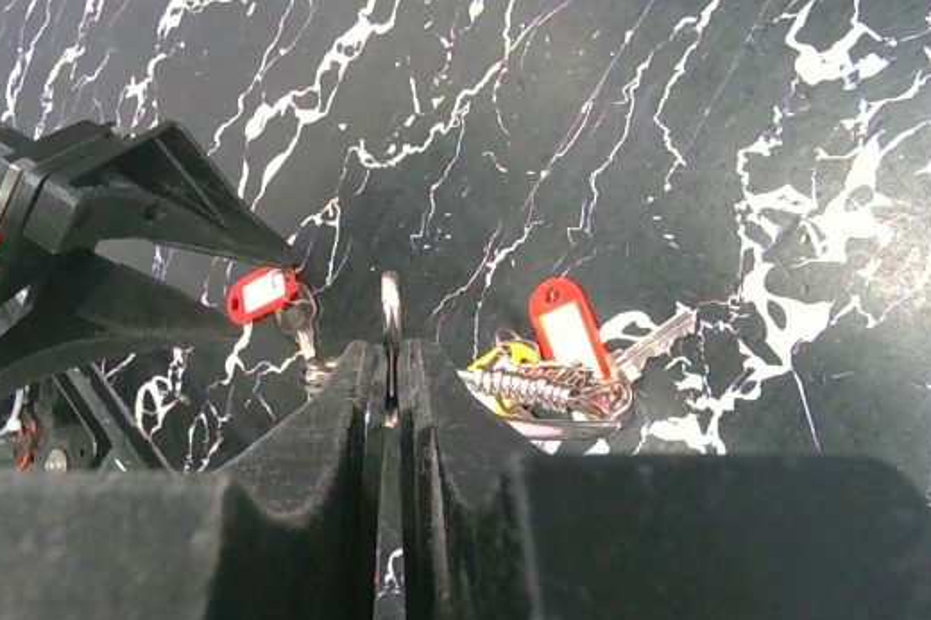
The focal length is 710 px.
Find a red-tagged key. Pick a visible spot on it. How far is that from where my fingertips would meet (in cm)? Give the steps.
Where the fingertips would meet: pixel (372, 342), depth ≈ 14.9 cm
Red-tagged key: pixel (563, 318), depth ≈ 26.0 cm
Ahead = object depth − fingertip depth = 26.0 − 14.9 = 11.1 cm
Right of the fingertips ≈ 6.4 cm
Down from the fingertips ≈ 0.4 cm
Distance = √(ahead² + right² + down²) = √(11.1² + 6.4² + 0.4²) = 12.8 cm
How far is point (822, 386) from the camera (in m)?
0.22
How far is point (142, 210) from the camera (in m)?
0.25
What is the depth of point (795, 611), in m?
0.03
